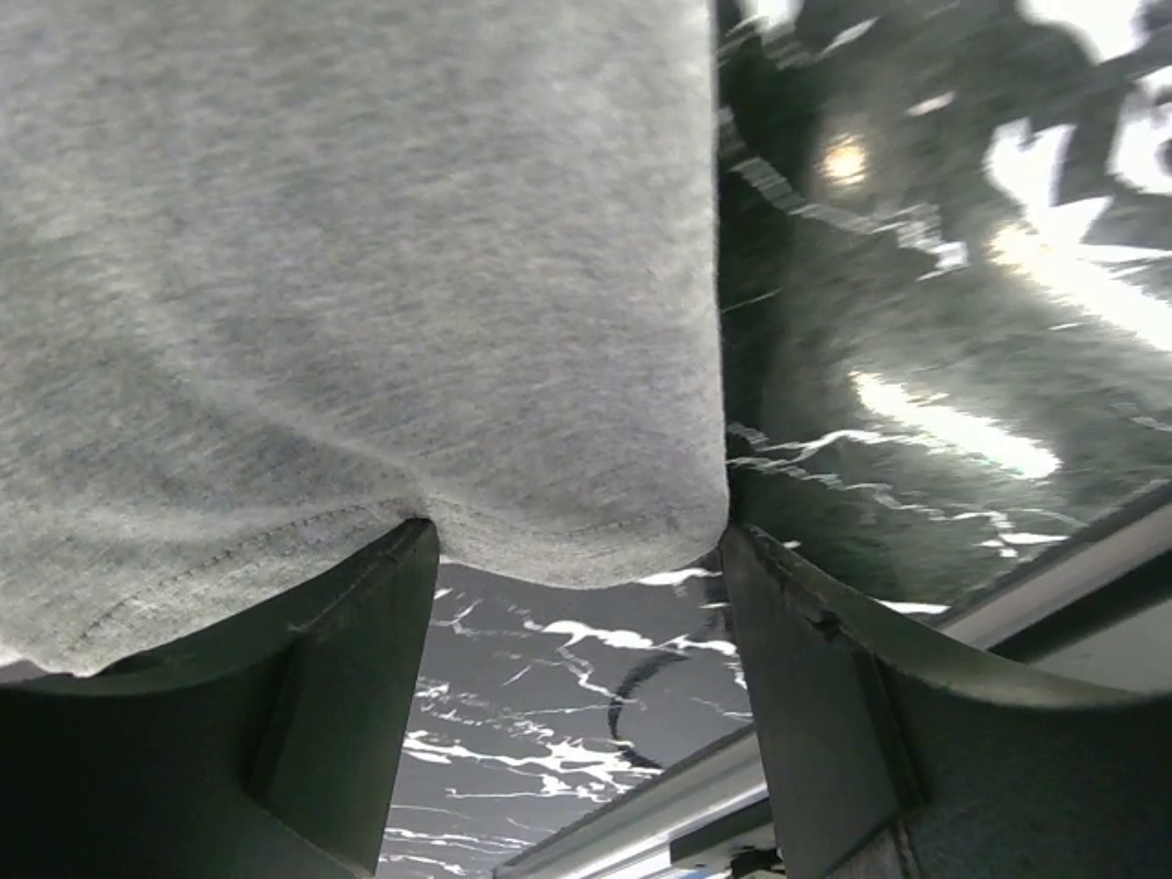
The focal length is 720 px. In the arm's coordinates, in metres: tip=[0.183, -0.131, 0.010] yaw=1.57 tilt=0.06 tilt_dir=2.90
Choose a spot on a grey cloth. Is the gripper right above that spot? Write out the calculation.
Grey cloth: pixel (356, 266)
Spot straight below the gripper: (579, 536)
Error right in the image ≈ -0.035 m
Error up in the image ≈ 0.061 m
Image right, in the arm's axes = (cos(yaw), sin(yaw)) = (cos(1.57), sin(1.57)) = (0.001, 1.000)
Image up, in the arm's axes = (-sin(yaw), cos(yaw)) = (-1.000, 0.001)
Move = error right × image right + error up × image up = -0.035 × (0.001, 1.000) + 0.061 × (-1.000, 0.001) = (-0.061, -0.035) m
Goal = tip + move = (0.183, -0.131) + (-0.061, -0.035) = (0.122, -0.166) m
Distance to move = √((-0.061)² + (-0.035)²) = 0.070 m
Lined up (within 0.02 m)? 0.070 ≥ 0.02, so no
